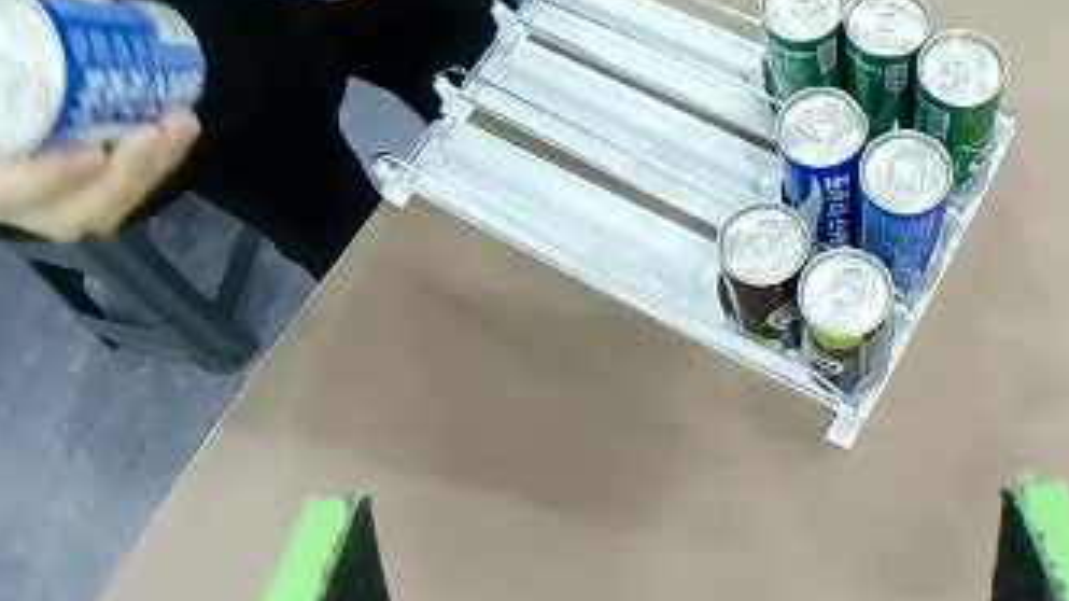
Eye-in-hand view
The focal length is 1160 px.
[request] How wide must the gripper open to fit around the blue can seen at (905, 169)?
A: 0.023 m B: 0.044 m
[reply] B: 0.044 m
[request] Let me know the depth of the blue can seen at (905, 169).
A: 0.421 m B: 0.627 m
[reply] B: 0.627 m
